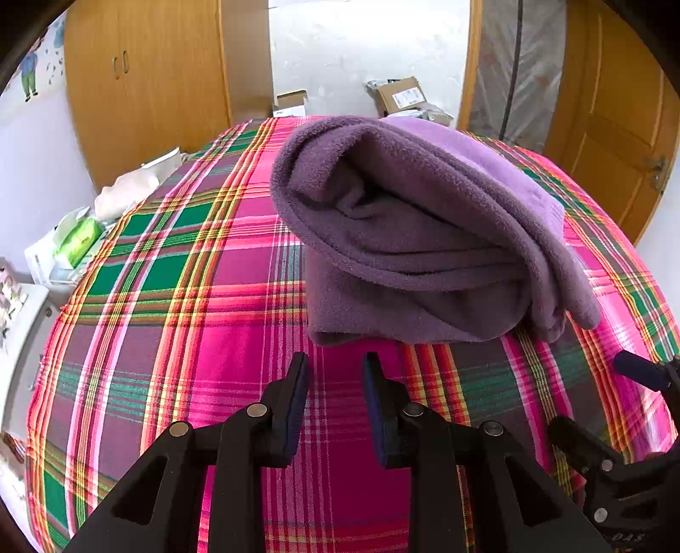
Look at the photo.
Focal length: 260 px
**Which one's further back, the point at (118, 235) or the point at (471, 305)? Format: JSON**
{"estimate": "point at (118, 235)"}

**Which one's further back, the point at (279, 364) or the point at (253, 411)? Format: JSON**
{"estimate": "point at (279, 364)"}

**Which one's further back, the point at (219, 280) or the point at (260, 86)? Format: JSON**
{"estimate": "point at (260, 86)"}

